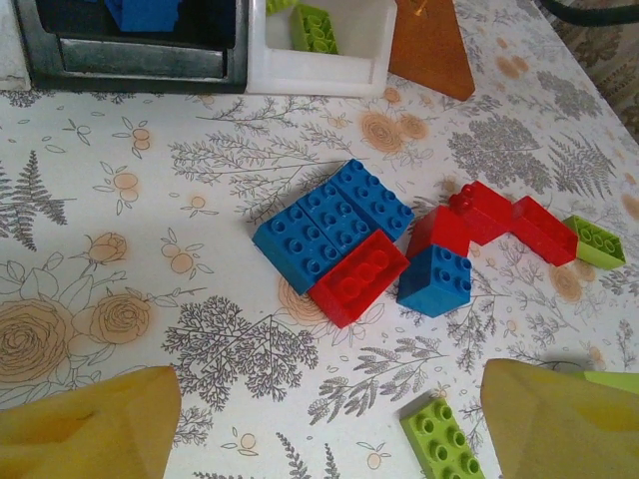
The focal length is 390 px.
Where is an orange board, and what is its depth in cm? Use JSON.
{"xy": [429, 51], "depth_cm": 41.1}
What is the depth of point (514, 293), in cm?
32.4
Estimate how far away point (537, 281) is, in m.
0.34
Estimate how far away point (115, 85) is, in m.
0.23
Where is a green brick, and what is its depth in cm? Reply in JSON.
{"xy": [444, 439], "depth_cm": 23.1}
